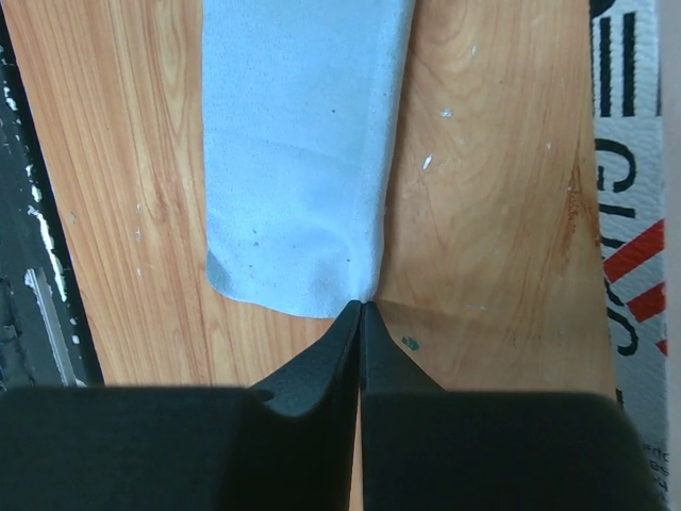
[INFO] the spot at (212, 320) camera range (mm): 186
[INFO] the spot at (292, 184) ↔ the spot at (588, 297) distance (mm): 93
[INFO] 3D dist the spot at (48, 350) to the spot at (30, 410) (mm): 246
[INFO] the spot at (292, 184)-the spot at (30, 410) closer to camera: spot at (30, 410)
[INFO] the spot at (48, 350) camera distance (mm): 244
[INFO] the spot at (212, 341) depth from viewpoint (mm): 189
